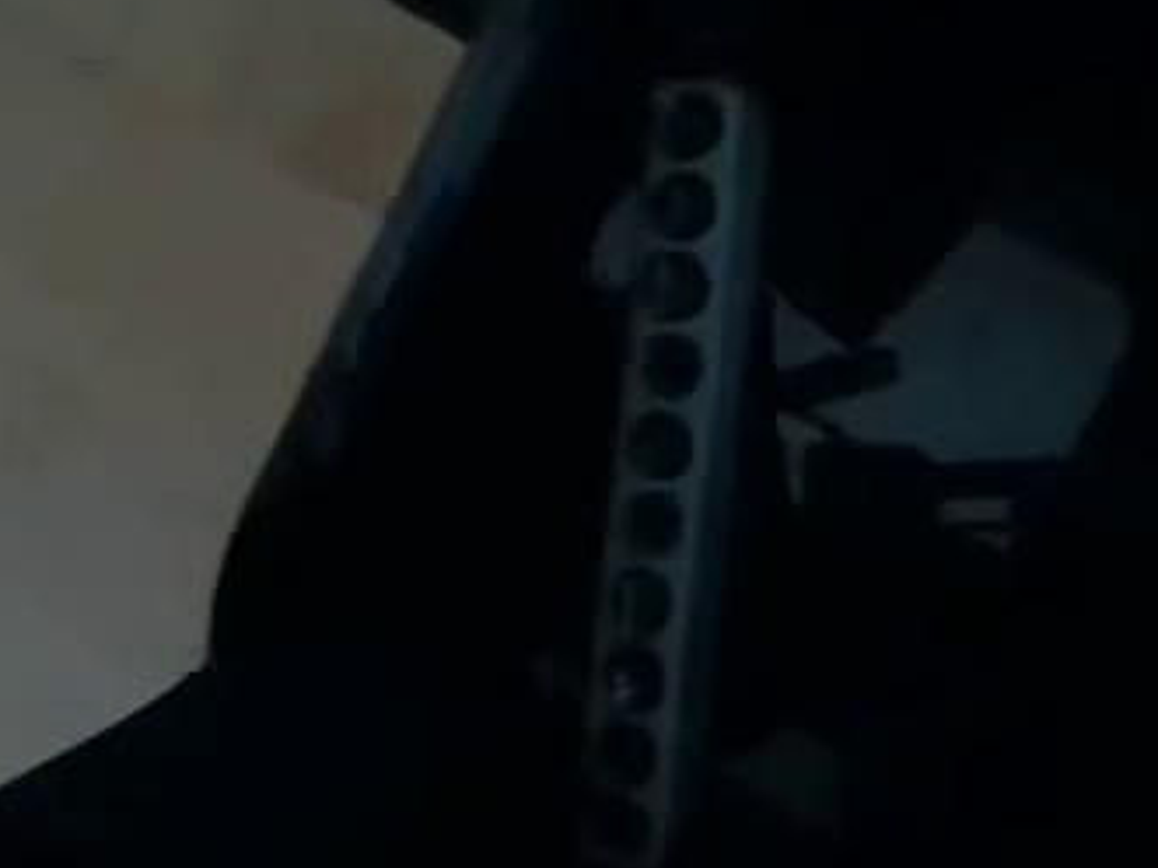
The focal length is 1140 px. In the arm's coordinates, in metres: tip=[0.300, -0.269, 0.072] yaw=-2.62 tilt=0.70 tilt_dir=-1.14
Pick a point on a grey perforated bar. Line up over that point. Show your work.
Grey perforated bar: pixel (662, 449)
Spot straight below the gripper: (670, 575)
Gap right in the image ≈ -0.002 m
Gap up in the image ≈ 0.010 m
Image right, in the arm's axes = (cos(yaw), sin(yaw)) = (cos(-2.62), sin(-2.62)) = (-0.867, -0.498)
Image up, in the arm's axes = (-sin(yaw), cos(yaw)) = (0.498, -0.867)
Move = gap right · image right + gap up · image up = -0.002 · (-0.867, -0.498) + 0.010 · (0.498, -0.867) = (0.007, -0.008) m
Goal = tip + move = (0.300, -0.269) + (0.007, -0.008) = (0.307, -0.277) m
Length of the move = √(0.007² + (-0.008)²) = 0.011 m
Lined up already (within 0.02 m)? 0.011 < 0.02, so yes
